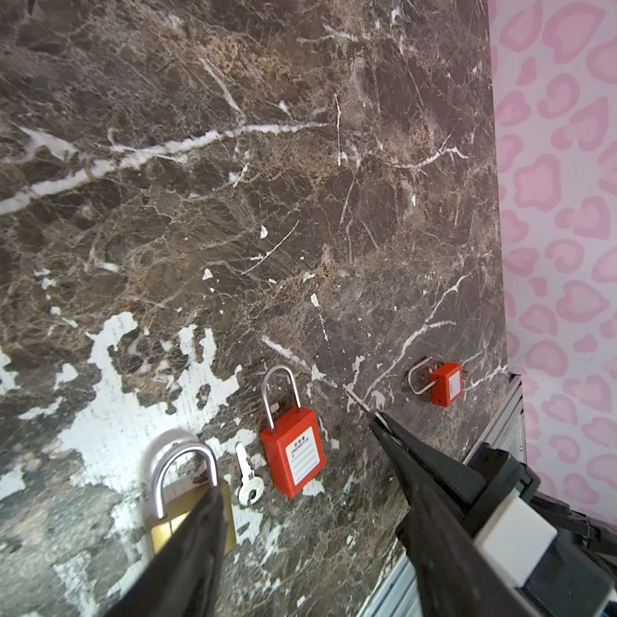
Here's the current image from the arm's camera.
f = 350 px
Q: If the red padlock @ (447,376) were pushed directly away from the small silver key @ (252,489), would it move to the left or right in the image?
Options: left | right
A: right
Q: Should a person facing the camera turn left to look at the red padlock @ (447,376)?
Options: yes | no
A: yes
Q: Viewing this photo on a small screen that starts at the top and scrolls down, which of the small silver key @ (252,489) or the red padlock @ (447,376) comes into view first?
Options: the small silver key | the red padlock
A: the red padlock
